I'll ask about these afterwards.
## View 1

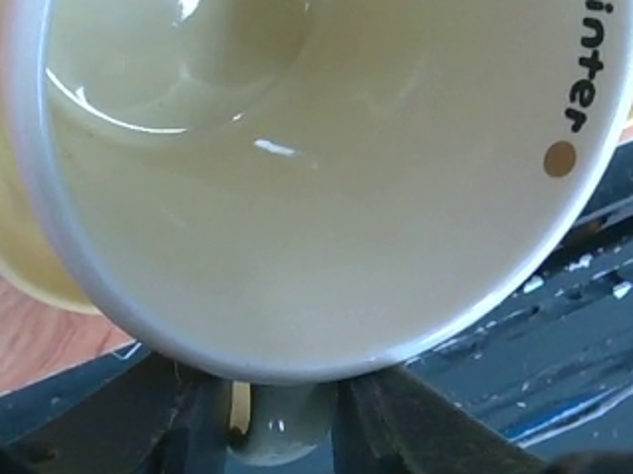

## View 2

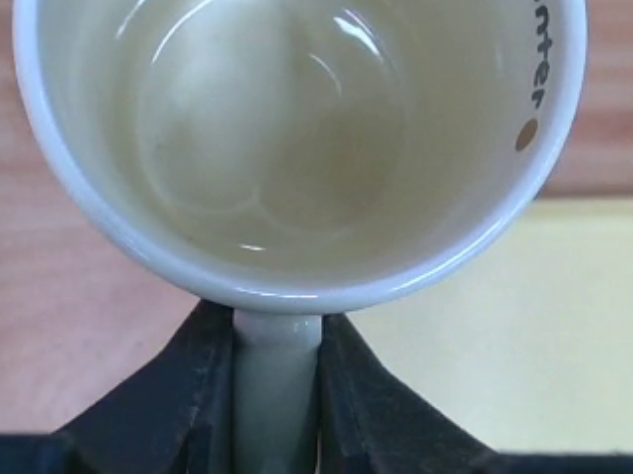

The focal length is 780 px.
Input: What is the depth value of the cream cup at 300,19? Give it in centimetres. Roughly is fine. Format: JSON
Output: {"estimate_cm": 15}
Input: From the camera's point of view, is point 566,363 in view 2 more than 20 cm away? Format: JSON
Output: {"estimate": true}
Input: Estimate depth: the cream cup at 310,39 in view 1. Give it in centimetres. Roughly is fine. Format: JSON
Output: {"estimate_cm": 16}
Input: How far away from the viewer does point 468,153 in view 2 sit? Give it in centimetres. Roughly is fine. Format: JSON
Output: {"estimate_cm": 13}
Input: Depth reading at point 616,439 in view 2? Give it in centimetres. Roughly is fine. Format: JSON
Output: {"estimate_cm": 31}
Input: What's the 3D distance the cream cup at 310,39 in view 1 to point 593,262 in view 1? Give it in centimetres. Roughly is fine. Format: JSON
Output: {"estimate_cm": 15}
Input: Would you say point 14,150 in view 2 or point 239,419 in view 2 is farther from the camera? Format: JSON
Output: {"estimate": "point 14,150 in view 2"}
